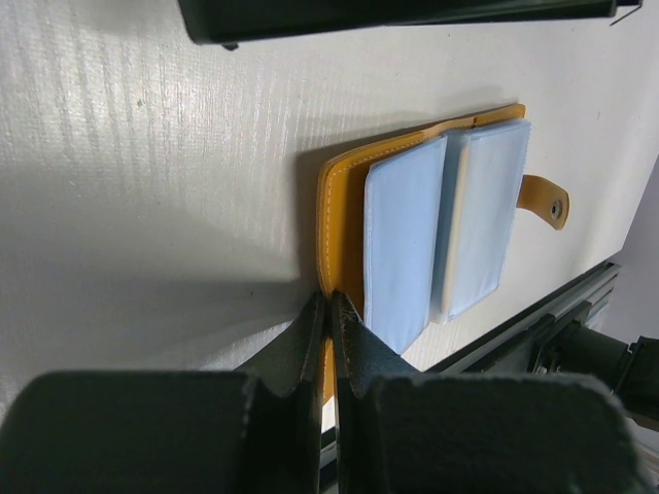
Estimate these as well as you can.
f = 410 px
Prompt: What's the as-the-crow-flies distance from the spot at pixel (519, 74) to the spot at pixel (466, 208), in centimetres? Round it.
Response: Best guess: 7 centimetres.

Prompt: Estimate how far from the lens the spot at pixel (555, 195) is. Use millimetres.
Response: Close to 212 millimetres.

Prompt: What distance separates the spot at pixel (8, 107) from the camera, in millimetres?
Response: It's 73 millimetres away.

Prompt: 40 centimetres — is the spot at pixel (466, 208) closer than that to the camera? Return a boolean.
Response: True

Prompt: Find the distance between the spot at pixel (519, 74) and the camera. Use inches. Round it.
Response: Depth: 7 inches.

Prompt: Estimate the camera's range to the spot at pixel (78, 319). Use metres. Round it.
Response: About 0.10 metres.

